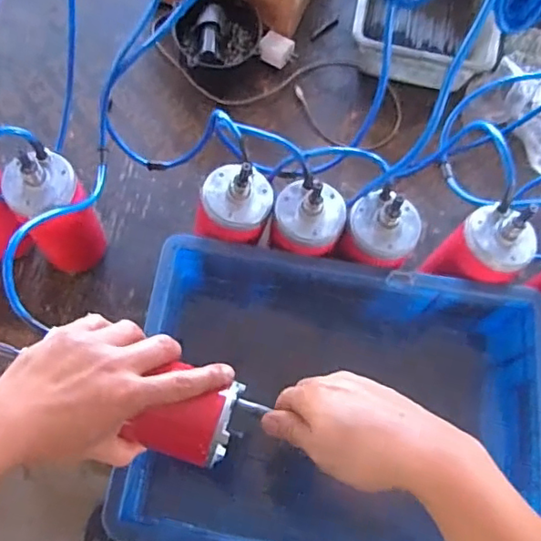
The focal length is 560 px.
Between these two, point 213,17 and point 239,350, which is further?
point 213,17

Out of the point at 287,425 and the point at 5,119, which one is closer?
the point at 287,425

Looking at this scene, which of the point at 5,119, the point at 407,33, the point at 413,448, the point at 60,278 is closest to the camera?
the point at 413,448

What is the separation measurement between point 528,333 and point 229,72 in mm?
545

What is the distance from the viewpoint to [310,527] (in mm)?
565

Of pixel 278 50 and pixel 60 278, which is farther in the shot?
pixel 278 50

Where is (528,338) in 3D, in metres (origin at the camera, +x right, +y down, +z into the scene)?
(0.265, 0.070, 0.582)

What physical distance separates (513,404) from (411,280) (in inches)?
6.57

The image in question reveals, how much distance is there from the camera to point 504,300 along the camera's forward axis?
0.595 metres

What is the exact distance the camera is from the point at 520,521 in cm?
31.8

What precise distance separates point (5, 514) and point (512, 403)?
1171mm

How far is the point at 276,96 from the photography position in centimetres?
83.0

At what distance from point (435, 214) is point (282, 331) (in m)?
0.283

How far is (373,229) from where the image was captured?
0.565m

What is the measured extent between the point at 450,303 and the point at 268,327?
0.202 metres

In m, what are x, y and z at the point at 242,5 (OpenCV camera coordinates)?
(-0.041, -0.382, 0.824)

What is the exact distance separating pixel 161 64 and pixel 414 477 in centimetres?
70.2

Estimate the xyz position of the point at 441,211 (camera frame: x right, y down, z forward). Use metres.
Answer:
(0.229, -0.078, 0.766)

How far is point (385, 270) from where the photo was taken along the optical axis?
23.54 inches

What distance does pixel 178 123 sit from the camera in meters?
0.797

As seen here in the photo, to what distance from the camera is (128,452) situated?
0.457 meters

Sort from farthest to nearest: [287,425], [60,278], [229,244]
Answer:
[60,278] → [229,244] → [287,425]

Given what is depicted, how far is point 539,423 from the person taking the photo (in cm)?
53.6
